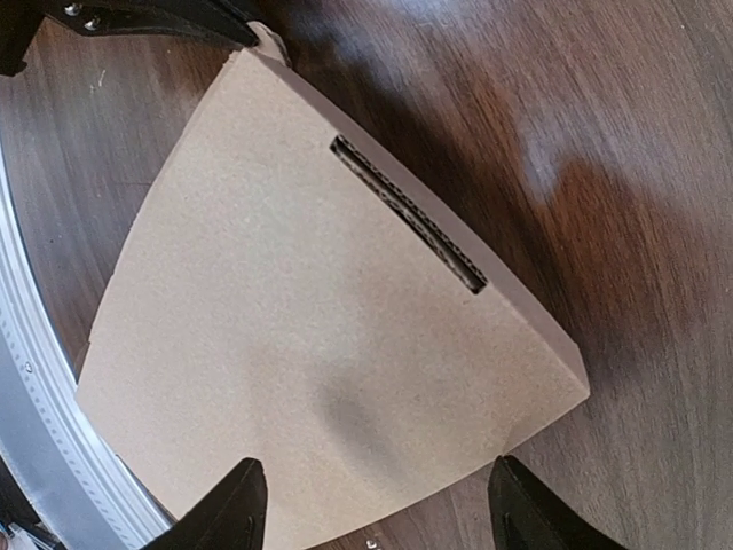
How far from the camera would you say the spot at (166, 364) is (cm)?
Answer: 11.6 centimeters.
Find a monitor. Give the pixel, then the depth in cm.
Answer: No monitor in this image.
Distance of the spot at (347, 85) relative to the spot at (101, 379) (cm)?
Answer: 15.6 centimeters.
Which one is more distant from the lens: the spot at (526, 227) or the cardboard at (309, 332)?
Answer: The spot at (526, 227).
